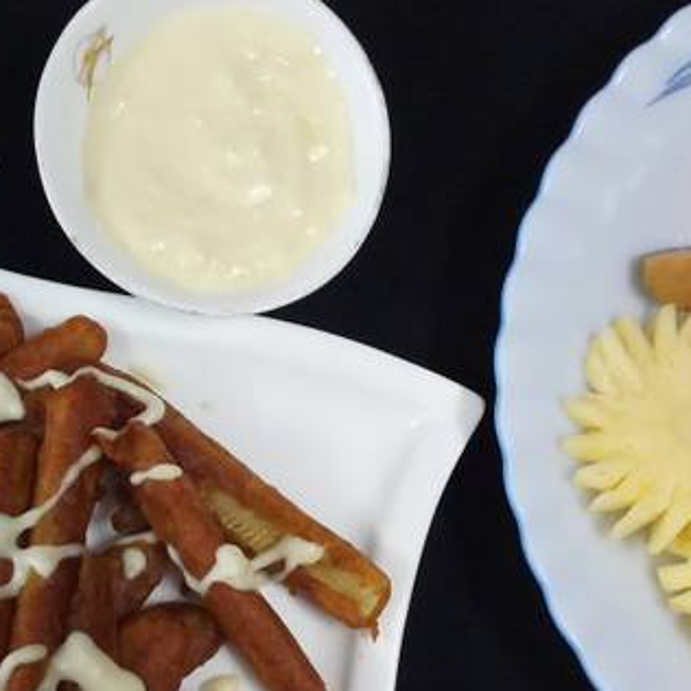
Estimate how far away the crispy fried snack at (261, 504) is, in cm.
38.8
